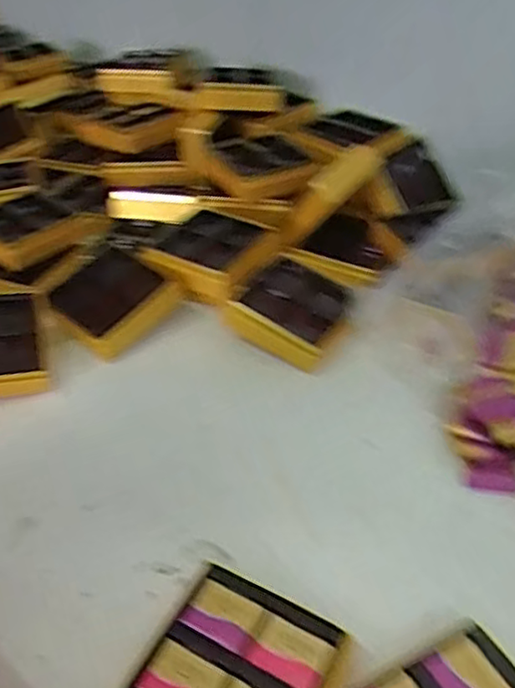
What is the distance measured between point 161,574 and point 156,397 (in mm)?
164

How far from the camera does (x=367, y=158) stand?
2.248 ft

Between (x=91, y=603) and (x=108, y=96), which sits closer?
(x=91, y=603)

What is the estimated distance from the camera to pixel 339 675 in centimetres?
33.9

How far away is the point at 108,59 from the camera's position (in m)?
1.037

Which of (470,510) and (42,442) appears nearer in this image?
(470,510)

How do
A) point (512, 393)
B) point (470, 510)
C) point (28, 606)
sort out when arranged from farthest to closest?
point (512, 393) > point (470, 510) > point (28, 606)

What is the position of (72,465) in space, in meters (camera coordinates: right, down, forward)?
(-0.142, 0.093, 0.486)

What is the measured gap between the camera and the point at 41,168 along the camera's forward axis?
2.784ft

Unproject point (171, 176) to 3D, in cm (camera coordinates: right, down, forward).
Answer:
(-10.5, -20.4, 78.4)

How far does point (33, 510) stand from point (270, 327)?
0.815 feet

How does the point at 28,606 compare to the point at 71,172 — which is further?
the point at 71,172

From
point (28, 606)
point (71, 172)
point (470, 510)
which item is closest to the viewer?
point (28, 606)

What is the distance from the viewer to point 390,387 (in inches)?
21.11

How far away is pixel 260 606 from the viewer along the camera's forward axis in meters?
0.373

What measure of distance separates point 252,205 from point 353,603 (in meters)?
0.437

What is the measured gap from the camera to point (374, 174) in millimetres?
686

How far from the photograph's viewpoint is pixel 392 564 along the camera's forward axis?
1.376ft

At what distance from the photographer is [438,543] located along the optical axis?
1.414ft

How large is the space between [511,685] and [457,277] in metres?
0.337

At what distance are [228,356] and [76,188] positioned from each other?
407mm

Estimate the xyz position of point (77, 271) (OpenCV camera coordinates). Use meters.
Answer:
(-0.185, -0.074, 0.656)

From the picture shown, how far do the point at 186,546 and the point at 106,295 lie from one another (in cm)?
27.7
